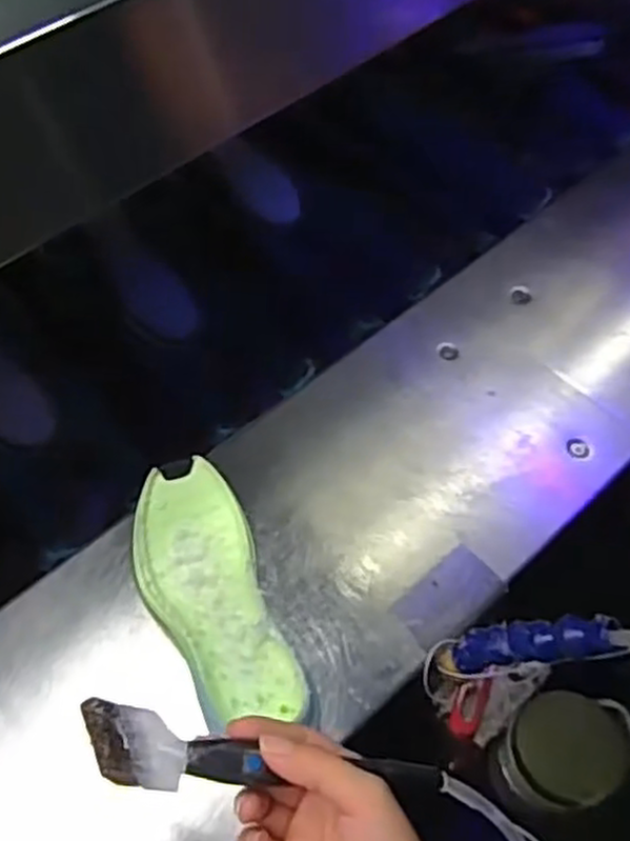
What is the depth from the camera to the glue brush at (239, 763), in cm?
36.3
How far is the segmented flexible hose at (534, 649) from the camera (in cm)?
49.0
